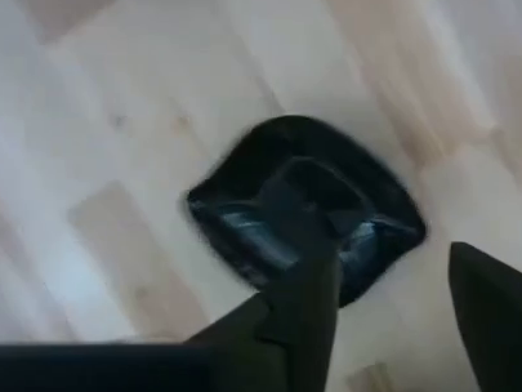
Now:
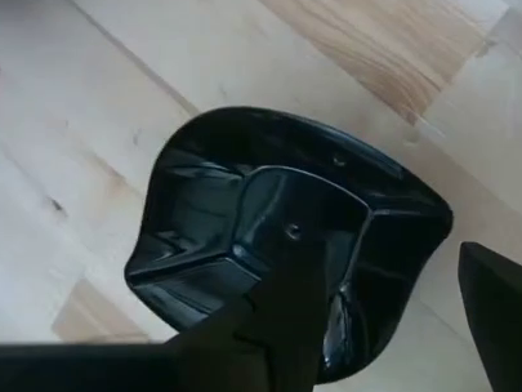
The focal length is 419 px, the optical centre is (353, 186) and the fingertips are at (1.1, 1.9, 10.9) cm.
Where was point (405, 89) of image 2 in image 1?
[420, 147]
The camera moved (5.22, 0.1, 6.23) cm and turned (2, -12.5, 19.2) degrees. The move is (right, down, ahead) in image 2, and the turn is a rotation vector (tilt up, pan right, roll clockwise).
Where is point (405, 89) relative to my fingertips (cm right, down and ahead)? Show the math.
Same point in image 1: (420, 147)
Lens distortion: small
Without the rotation = (420, 147) rotated by (-2, 12.5, -19.2) degrees = (501, 123)
Shift in x = 501 − 405 = 96 px
Pixels from centre = 501 − 353 = 148 px
Depth = (focal length × move right − pixels from centre × move ahead) ÷ shift = (419 × 5.22 − 148 × 6.23) ÷ 96 = (2187.18 − 922.04) ÷ 96 = 1265.14 ÷ 96 = 13.2 cm
Right of the camera = (x − centre x) × depth ÷ focal length = (405 − 353) × 13.2 ÷ 419 = 1.6 cm
Down from the camera = (y − centre y) × depth ÷ focal length = (89 − 186) × 13.2 ÷ 419 = -3.1 cm
Offset = (right, down, depth) − fingertips = (1.6, -3.1, 13.2) − (1.1, 1.9, 10.9) = (0.5, -5.0, 2.3) cm
Would closing now pinch that exact spot? no
